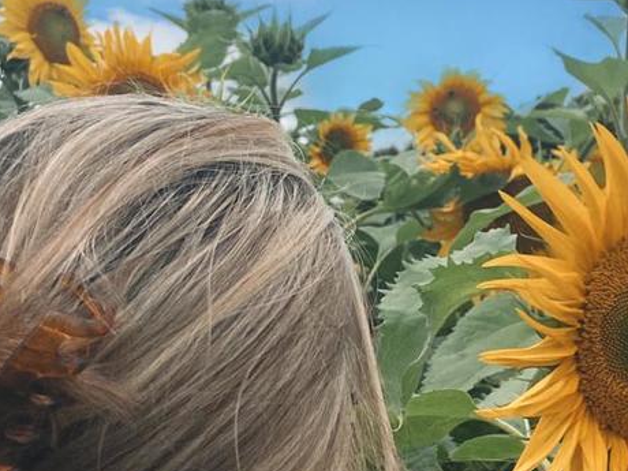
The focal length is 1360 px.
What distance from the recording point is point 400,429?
54.2 inches

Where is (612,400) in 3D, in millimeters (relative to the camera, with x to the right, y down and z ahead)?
(263, 146, 1185)

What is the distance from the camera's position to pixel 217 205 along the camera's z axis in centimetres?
106

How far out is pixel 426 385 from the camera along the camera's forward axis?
131 cm

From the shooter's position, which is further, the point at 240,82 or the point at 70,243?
the point at 240,82

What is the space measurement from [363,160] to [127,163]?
140 centimetres

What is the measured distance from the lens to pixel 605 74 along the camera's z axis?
2.03 m

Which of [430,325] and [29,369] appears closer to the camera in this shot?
[29,369]

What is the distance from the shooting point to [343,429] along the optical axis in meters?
1.12

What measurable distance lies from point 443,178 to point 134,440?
1.37 meters

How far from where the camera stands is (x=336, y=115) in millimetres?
3480

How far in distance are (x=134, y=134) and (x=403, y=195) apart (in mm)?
1215

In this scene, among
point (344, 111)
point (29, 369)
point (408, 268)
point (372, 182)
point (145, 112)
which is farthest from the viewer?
point (344, 111)

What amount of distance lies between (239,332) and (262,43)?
220 cm

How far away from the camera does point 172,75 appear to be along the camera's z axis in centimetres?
284

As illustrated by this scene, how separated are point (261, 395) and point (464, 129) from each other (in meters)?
2.69

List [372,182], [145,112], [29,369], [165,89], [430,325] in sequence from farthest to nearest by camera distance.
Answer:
[165,89] → [372,182] → [430,325] → [145,112] → [29,369]

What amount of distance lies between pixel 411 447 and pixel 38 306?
616 mm

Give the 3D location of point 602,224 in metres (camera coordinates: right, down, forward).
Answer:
(0.25, -0.01, 1.15)

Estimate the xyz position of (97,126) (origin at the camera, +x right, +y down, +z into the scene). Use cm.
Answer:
(-18, -9, 112)

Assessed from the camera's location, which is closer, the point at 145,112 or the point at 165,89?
the point at 145,112

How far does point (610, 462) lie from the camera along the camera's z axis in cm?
120

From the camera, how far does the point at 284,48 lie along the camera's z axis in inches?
123
